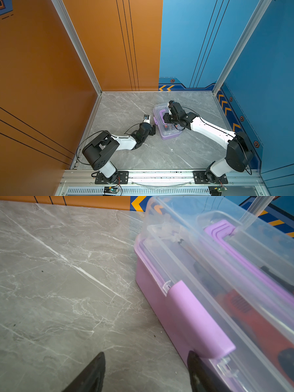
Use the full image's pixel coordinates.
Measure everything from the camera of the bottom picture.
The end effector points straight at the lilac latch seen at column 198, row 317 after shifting 0.039 m to the right and 0.037 m up.
